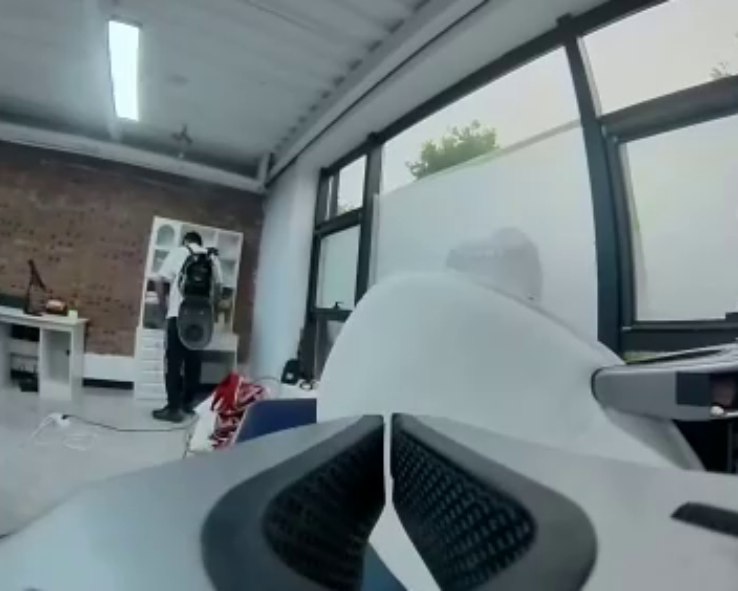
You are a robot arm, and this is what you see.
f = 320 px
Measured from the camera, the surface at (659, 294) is 96.0 centimeters away.
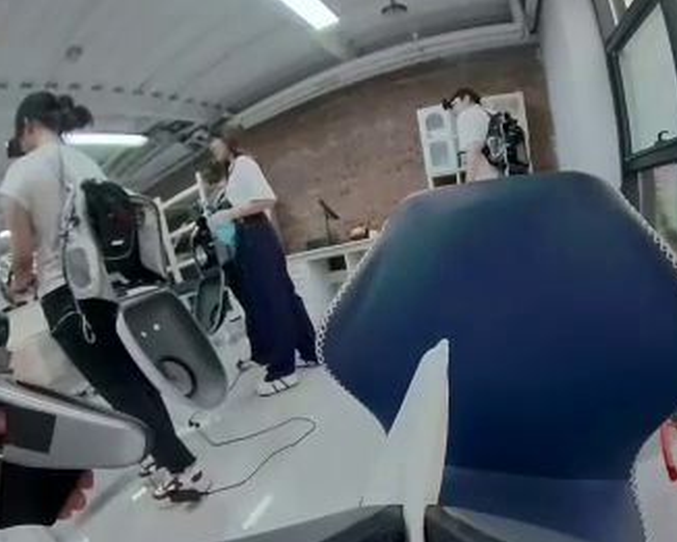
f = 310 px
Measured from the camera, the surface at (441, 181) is 323.6 centimeters away.
